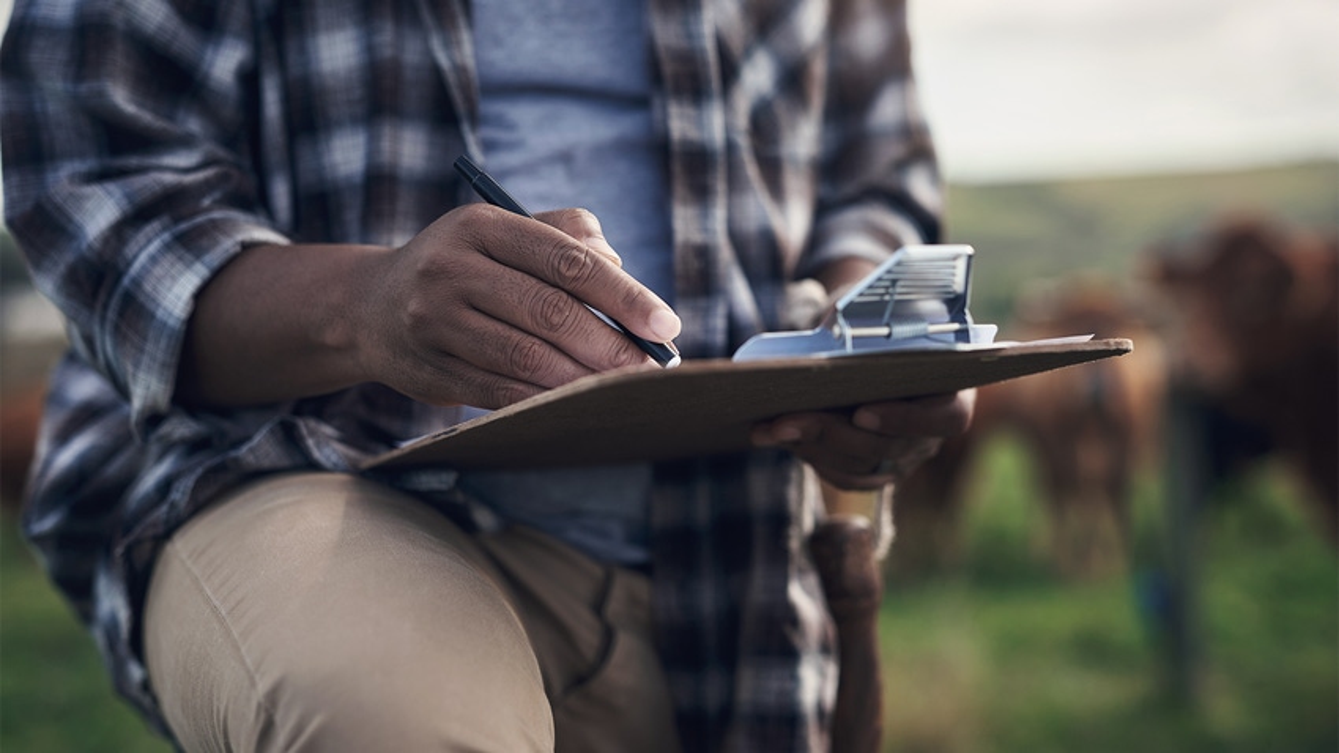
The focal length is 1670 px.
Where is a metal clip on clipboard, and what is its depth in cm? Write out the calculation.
Pixel: (892, 312)
Opposite edges: (734, 359), (971, 281)
Span in pixels = sqrt((971 - 734)**2 + (359 - 281)**2) = 250 px
Physical span ~ 8.3 cm
Depth = focal length * physical span / span in pixels = 1670 * 8.3 / 250 = 55.4 cm
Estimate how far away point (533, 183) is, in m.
0.716
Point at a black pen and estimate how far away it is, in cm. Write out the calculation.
Pixel: (517, 208)
Opposite edges: (457, 158), (673, 367)
Span in pixels = sqrt((673 - 457)**2 + (367 - 158)**2) = 301 px
Physical span ~ 10.7 cm
Depth = focal length * physical span / span in pixels = 1670 * 10.7 / 301 = 59.4 cm
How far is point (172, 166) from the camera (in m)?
0.654
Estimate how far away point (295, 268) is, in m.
0.619
